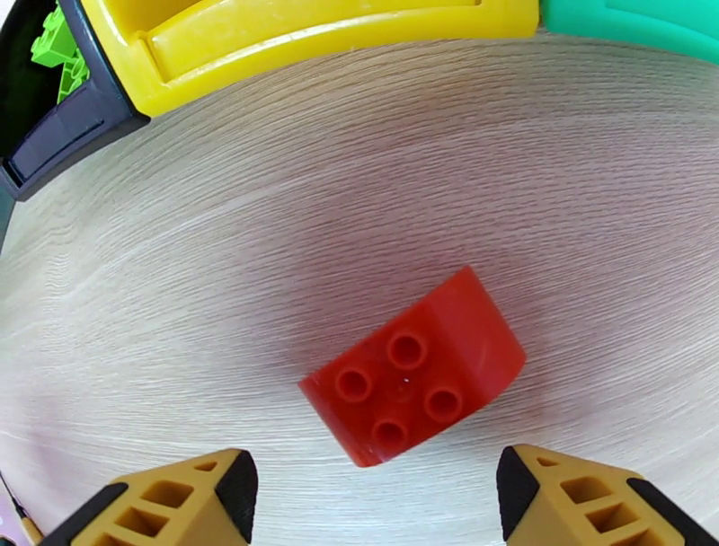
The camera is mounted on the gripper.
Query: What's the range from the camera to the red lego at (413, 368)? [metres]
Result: roughly 0.08 m
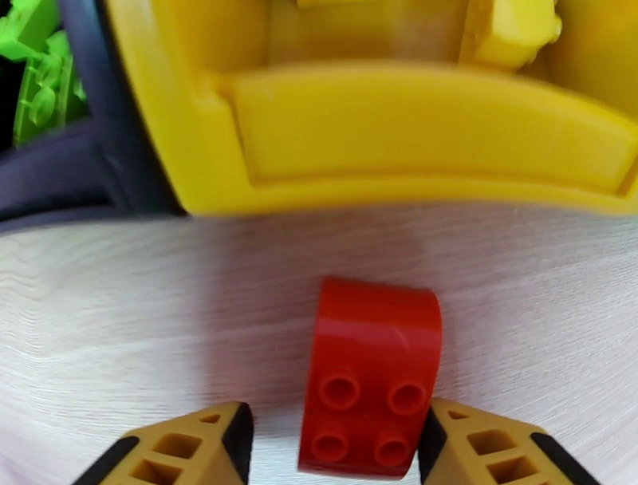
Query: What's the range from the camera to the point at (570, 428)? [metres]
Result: roughly 0.09 m
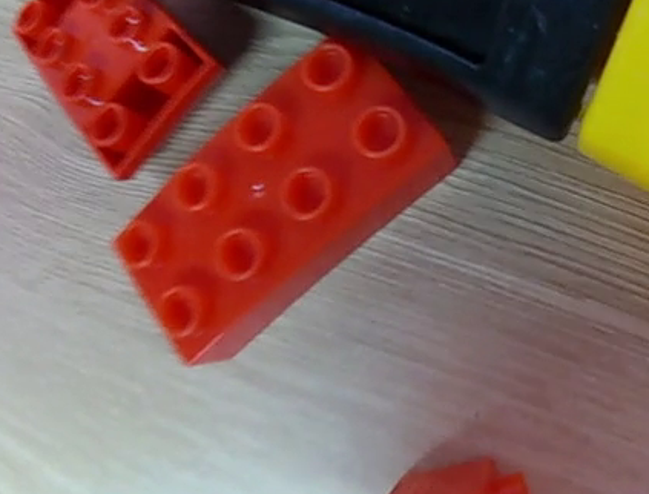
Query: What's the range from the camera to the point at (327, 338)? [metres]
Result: roughly 0.13 m
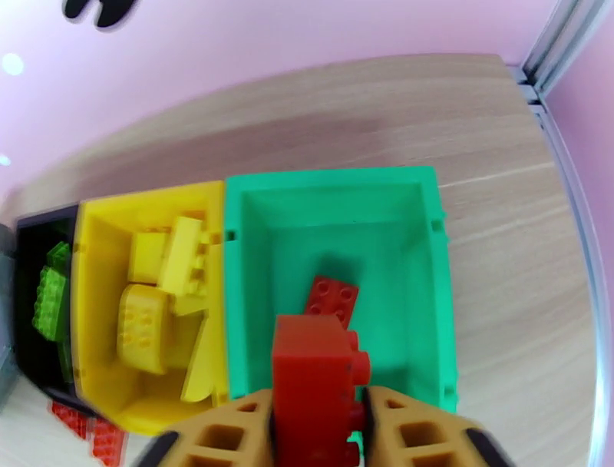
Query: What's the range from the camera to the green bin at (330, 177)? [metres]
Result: roughly 0.18 m
